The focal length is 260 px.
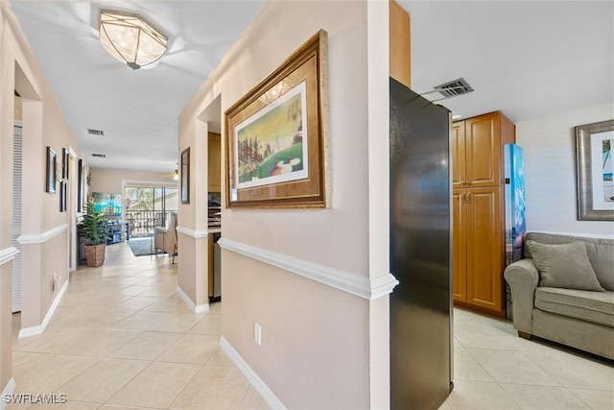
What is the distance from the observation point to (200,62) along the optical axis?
2180mm

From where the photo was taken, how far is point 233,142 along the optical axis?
1912mm

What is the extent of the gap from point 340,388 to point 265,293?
69 cm

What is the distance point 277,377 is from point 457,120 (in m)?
3.21

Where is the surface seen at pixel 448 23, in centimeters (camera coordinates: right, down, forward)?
(83, -107, 155)

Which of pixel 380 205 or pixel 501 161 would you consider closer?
pixel 380 205

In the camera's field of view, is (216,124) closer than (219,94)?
No

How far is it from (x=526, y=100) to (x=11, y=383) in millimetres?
4645

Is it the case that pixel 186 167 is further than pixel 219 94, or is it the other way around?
pixel 186 167

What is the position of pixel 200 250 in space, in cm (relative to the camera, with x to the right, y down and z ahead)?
(-118, 50, 292)

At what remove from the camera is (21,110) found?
2615mm

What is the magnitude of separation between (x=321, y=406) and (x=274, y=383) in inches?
17.5

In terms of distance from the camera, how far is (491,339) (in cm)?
239

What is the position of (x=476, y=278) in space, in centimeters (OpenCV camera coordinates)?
(190, 83, 296)

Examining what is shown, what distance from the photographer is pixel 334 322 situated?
114 cm

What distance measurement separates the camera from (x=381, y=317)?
1.03 meters

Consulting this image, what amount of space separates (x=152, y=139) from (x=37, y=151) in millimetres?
2305

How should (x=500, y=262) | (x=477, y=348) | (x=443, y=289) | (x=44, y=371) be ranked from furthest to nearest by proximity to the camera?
(x=500, y=262), (x=477, y=348), (x=44, y=371), (x=443, y=289)

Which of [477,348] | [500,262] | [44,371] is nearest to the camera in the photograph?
[44,371]

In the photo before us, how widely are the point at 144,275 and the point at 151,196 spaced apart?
5964mm

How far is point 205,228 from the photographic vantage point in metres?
2.97

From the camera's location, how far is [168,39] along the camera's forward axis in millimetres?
1849

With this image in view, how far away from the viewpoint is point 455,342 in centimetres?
233
